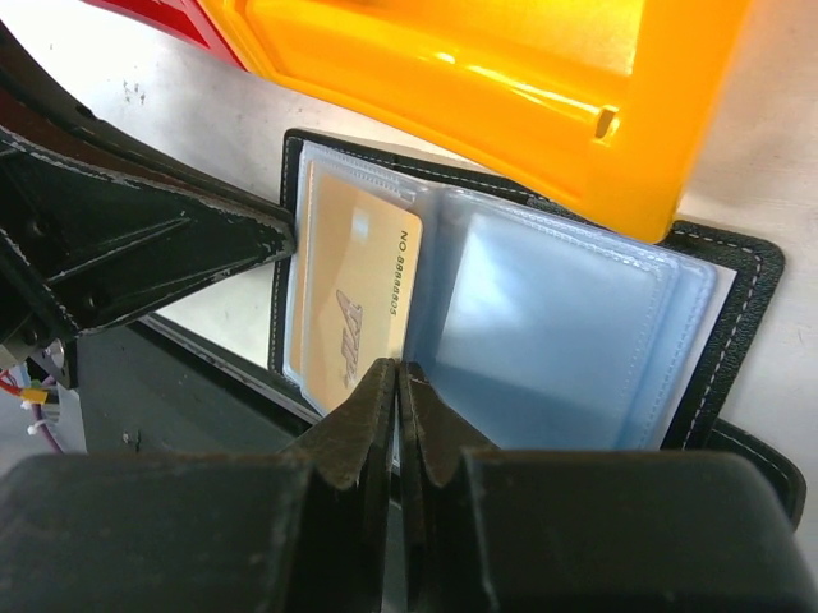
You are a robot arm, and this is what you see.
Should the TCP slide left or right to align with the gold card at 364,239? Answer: left
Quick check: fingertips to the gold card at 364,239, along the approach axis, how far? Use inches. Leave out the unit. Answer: 1.4
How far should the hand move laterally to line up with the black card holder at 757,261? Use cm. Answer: right: 7.6
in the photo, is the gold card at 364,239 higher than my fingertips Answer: yes
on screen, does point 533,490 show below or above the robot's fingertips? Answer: below
